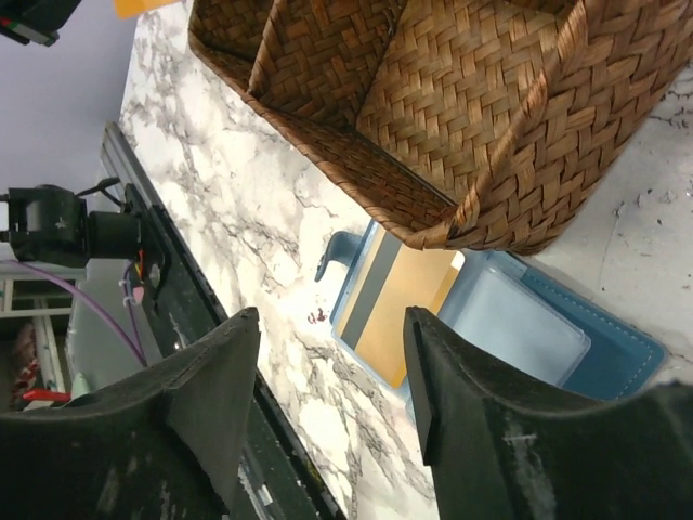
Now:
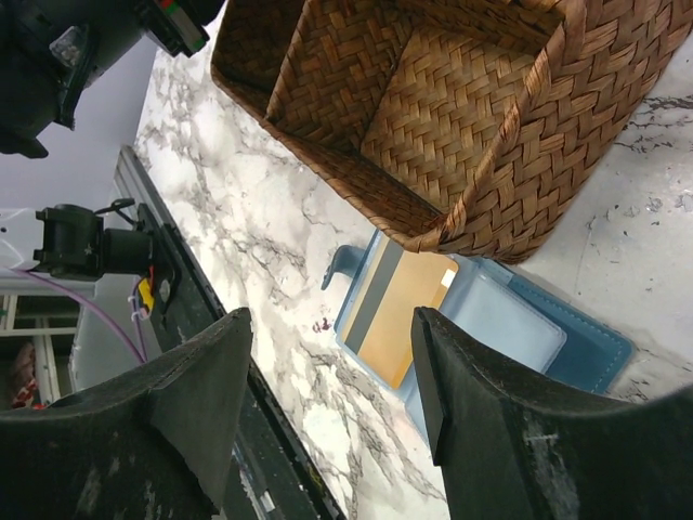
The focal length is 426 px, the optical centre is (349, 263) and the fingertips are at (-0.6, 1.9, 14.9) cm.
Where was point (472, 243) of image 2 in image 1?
[485, 237]
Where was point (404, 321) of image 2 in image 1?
[400, 318]
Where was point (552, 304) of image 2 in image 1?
[572, 302]
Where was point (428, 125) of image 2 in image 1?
[430, 97]
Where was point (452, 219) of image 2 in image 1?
[462, 211]
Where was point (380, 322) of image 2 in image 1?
[378, 316]
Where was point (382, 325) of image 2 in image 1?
[380, 319]
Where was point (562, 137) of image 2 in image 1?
[593, 111]
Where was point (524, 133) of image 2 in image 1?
[551, 108]
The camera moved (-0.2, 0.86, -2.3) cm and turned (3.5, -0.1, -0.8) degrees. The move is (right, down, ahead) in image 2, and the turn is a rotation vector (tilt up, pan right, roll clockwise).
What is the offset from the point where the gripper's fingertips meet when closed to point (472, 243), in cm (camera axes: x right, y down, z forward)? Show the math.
In image 1: (485, 237)
Lens distortion: small
With the camera's turn undone = (485, 237) rotated by (-3.5, 0.1, 0.8) degrees = (486, 265)
Disparity in y = 265 - 243 = 22 px
Pixels from centre = 265 - 263 = 2 px
Depth = (focal length * move down - pixels from centre * move ahead) / disparity = (426 * 0.86 - 2 * (-2.3)) / 22 = (366.36 - (-4.6)) / 22 = 370.96 / 22 = 16.9 cm
Right of the camera = (x - centre x) * depth / focal length = (472 - 349) * 16.9 / 426 = 4.9 cm
Down from the camera = (y - centre y) * depth / focal length = (243 - 263) * 16.9 / 426 = -0.8 cm
From the fingertips = (right, down, depth) - fingertips = (4.9, -0.8, 16.9) - (-0.6, 1.9, 14.9) = (5.5, -2.7, 2.0) cm
Between the fingers? no
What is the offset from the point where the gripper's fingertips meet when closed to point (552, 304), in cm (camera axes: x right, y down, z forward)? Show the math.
In image 1: (572, 302)
Lens distortion: small
With the camera's turn undone = (572, 302) rotated by (-3.5, 0.1, 0.8) degrees = (574, 332)
Disparity in y = 332 - 304 = 28 px
Pixels from centre = 332 - 263 = 69 px
Depth = (focal length * move down - pixels from centre * move ahead) / disparity = (426 * 0.86 - 69 * (-2.3)) / 28 = (366.36 - (-158.7)) / 28 = 525.06 / 28 = 18.8 cm
Right of the camera = (x - centre x) * depth / focal length = (552 - 349) * 18.8 / 426 = 9.0 cm
Down from the camera = (y - centre y) * depth / focal length = (304 - 263) * 18.8 / 426 = 1.8 cm
From the fingertips = (right, down, depth) - fingertips = (9.0, 1.8, 18.8) - (-0.6, 1.9, 14.9) = (9.6, -0.1, 3.9) cm
Between the fingers? no
